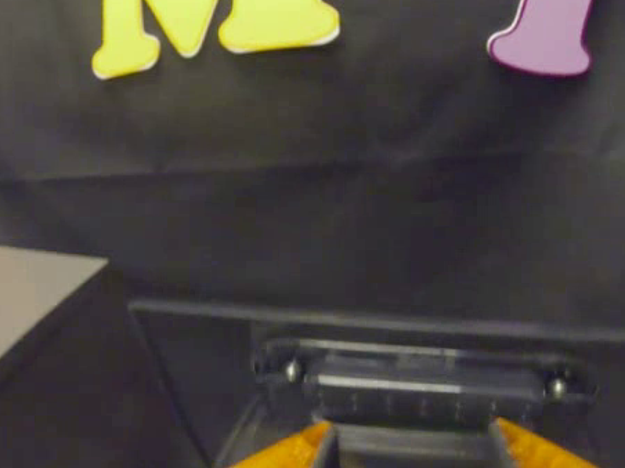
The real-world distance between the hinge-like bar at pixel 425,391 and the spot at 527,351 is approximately 5.6 cm.
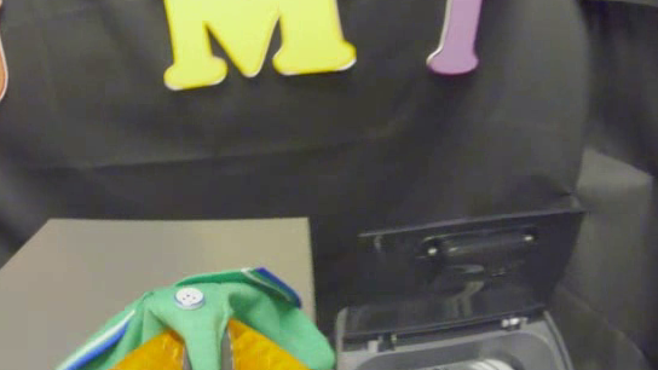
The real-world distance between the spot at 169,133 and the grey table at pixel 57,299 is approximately 50.6 cm.
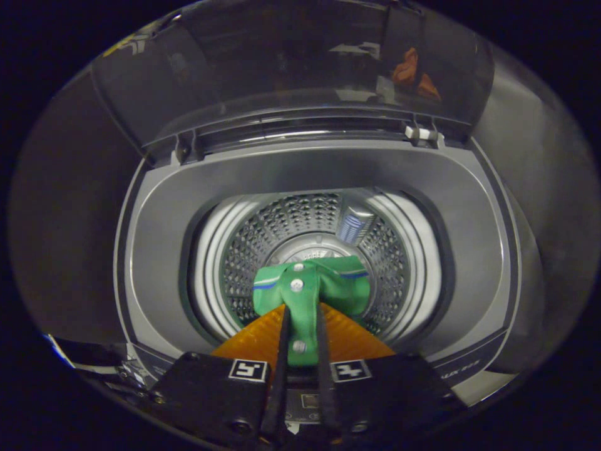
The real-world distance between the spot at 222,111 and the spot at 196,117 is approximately 3.3 cm.
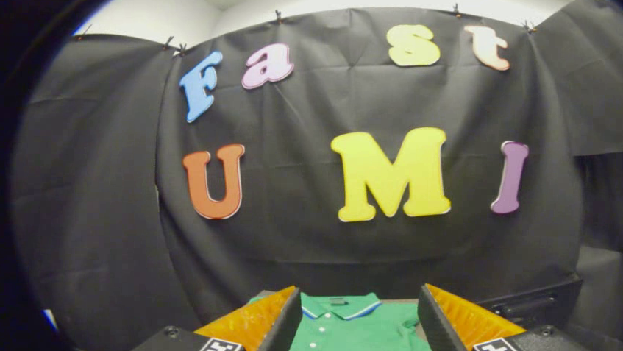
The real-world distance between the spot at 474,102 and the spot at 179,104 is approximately 122.6 cm.
